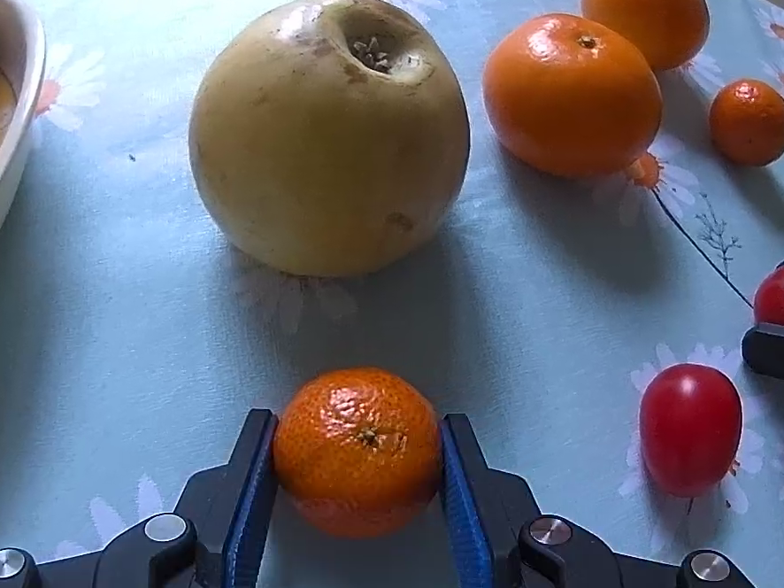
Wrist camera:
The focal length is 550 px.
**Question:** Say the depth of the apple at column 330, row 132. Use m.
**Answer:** 0.105 metres

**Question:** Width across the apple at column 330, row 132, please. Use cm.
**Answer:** 6.6 centimetres

